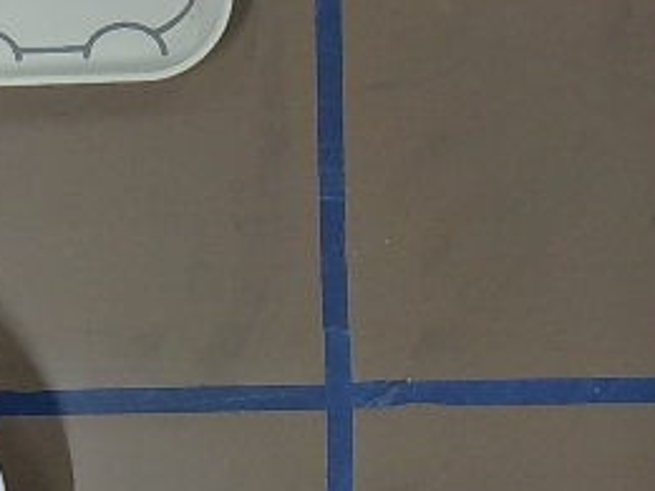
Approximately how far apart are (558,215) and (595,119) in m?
0.039

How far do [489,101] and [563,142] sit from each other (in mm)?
32

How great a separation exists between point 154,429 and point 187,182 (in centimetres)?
9.7

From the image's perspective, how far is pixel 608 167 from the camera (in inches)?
17.89

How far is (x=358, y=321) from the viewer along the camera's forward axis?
454 mm

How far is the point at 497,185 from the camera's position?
17.85 inches

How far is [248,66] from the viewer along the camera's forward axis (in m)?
0.450

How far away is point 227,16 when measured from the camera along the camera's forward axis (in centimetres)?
44.6

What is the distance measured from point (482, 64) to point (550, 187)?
54mm

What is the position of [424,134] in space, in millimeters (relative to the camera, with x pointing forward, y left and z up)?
(452, -37, 43)

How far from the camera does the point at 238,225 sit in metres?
0.452

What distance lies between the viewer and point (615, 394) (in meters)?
0.457

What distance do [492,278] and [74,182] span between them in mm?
166

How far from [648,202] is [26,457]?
260 mm

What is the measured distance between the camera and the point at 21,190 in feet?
1.473

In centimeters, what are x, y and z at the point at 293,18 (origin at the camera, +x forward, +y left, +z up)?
(45.0, 1.3, 8.7)

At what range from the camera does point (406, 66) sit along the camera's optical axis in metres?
0.451

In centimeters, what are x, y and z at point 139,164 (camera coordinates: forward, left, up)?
(45.0, 7.2, 3.1)
